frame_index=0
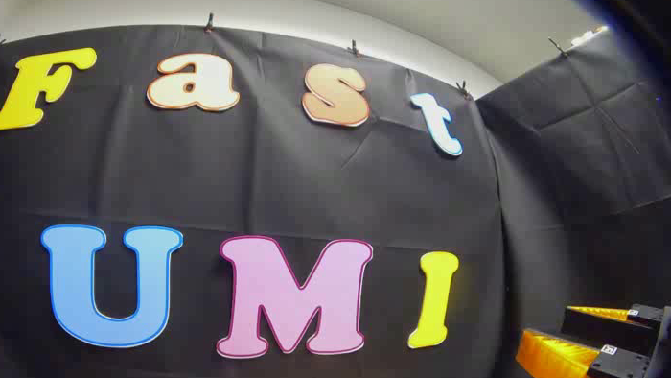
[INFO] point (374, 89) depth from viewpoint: 90.7 cm
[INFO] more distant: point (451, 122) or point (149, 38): point (451, 122)
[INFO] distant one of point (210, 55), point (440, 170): point (440, 170)
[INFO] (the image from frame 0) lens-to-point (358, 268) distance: 70.9 cm
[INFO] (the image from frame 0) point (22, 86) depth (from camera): 48.6 cm
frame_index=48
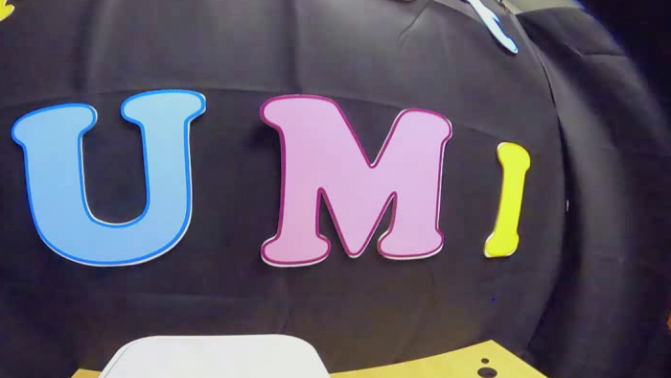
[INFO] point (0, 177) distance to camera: 28.8 cm
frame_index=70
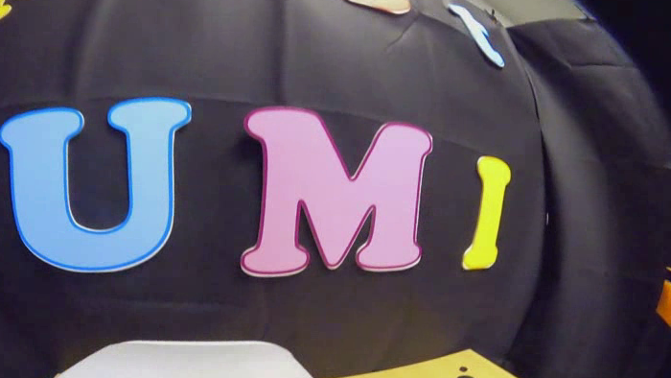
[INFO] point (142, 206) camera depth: 39.5 cm
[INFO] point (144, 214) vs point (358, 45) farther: point (358, 45)
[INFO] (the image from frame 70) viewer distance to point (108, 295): 37.9 cm
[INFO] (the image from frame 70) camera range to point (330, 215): 52.4 cm
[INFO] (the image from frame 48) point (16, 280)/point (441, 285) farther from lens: point (441, 285)
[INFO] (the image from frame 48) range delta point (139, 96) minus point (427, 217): -19.4 cm
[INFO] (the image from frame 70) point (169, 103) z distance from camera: 40.5 cm
